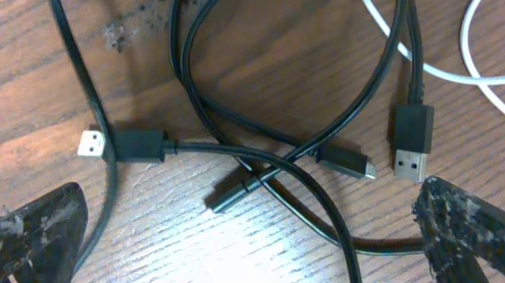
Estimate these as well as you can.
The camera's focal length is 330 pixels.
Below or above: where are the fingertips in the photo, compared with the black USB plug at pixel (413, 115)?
Below.

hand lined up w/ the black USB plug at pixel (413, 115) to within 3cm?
No.

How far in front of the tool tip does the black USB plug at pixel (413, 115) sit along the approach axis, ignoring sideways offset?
Roughly 0.056m.

